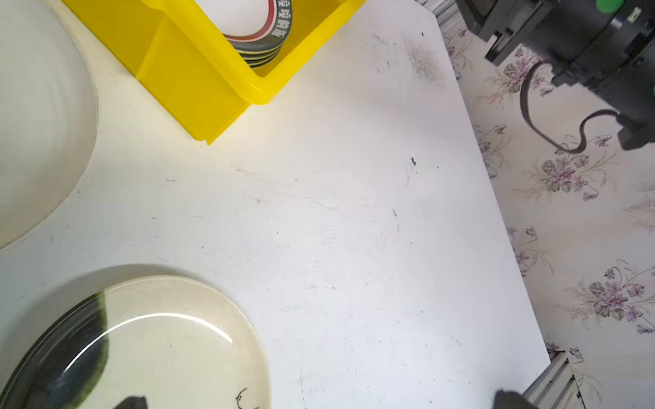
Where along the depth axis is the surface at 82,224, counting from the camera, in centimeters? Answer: 22.1
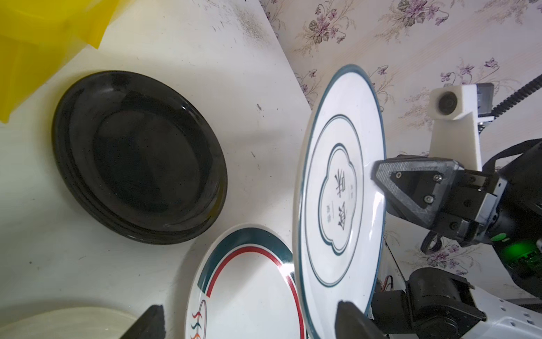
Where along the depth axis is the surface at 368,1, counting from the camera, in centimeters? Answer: 62.9
